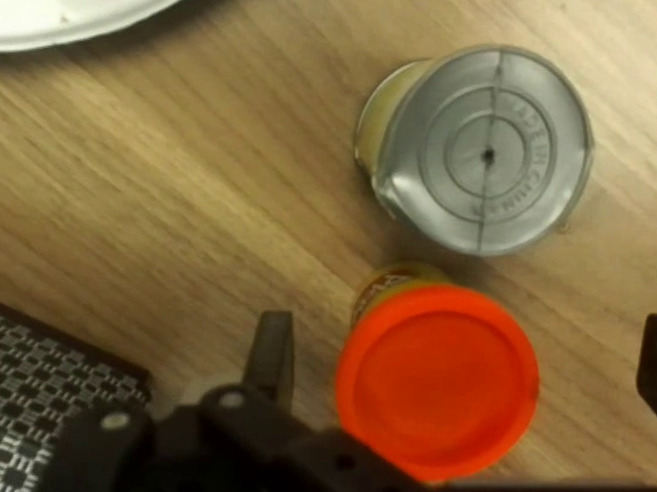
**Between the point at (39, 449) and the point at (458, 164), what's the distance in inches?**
4.6 inches.

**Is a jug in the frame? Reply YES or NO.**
NO.

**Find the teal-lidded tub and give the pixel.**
I can't answer that: there isn't a teal-lidded tub in the photo.

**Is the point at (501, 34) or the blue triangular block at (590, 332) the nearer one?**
There isn't a blue triangular block in this view.

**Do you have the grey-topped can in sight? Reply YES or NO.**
YES.

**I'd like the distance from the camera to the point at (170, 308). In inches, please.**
8.3 inches.

